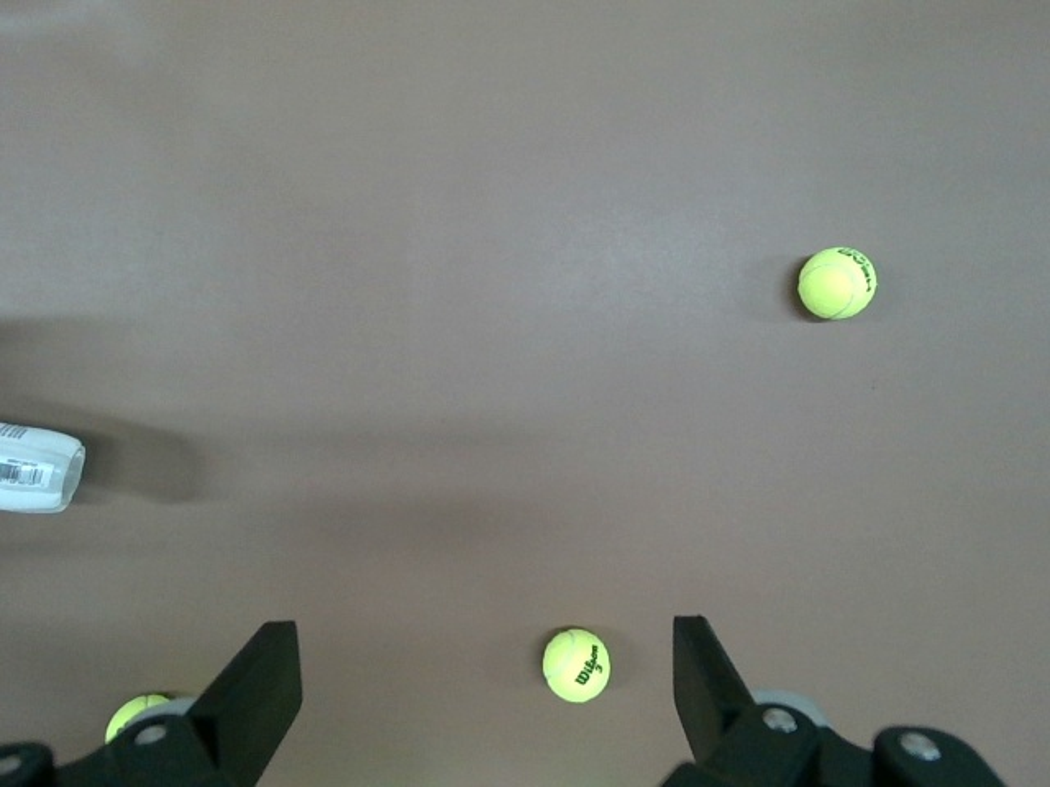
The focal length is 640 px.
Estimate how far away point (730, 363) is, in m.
0.641
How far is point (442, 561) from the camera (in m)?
0.671
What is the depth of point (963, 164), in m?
0.614
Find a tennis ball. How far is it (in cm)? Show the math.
Pixel: (837, 279)
Edges: (837, 248), (837, 318)
Size in pixels = 318 - 248 = 70 px
Physical size: about 6.5 cm
Depth = focal length * physical size / size in pixels = 640 * 6.5 / 70 = 59.4 cm
